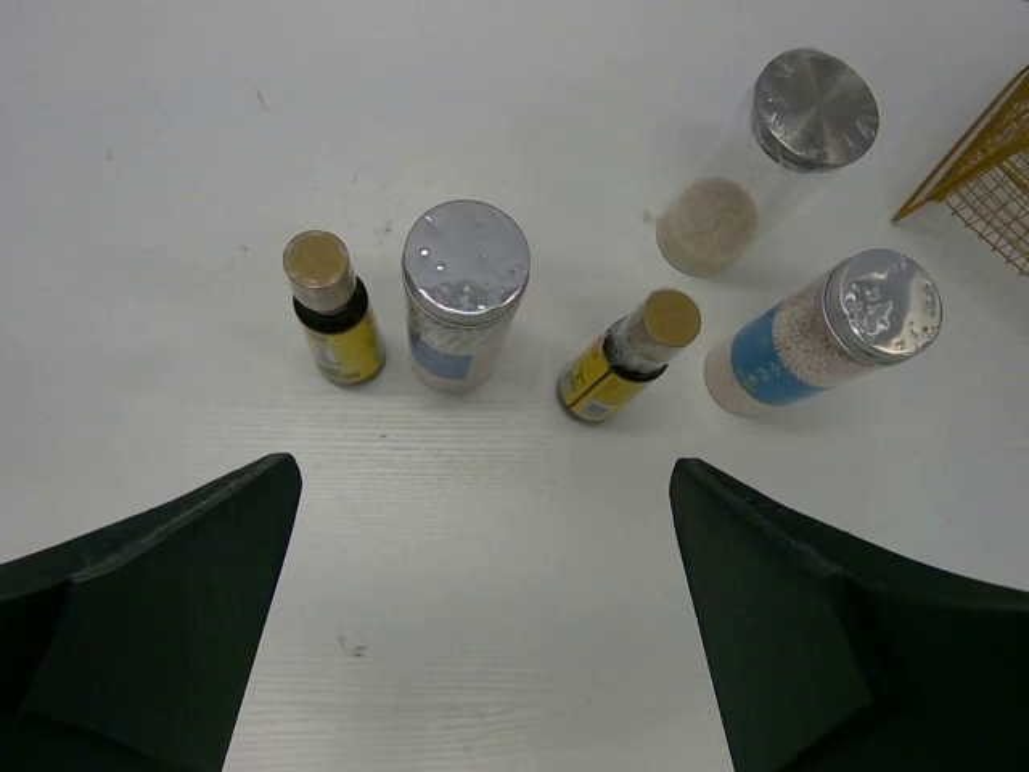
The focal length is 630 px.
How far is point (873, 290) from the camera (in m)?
0.302
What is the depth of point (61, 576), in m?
0.075
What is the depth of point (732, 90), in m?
0.499
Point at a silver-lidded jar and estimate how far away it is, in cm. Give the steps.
Pixel: (467, 250)
Edges: (407, 295), (523, 295)
Apparent size = 523 - 407 = 116 px
True size: about 5.1 cm
Distance from the camera = focal length * true size / apparent size = 630 * 5.1 / 116 = 27.7 cm
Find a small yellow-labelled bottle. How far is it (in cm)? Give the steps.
Pixel: (330, 296)
Edges: (299, 319), (368, 296)
Apparent size = sqrt((368 - 299)^2 + (319 - 296)^2) = 73 px
True size: about 3.4 cm
Distance from the camera = focal length * true size / apparent size = 630 * 3.4 / 73 = 29.3 cm
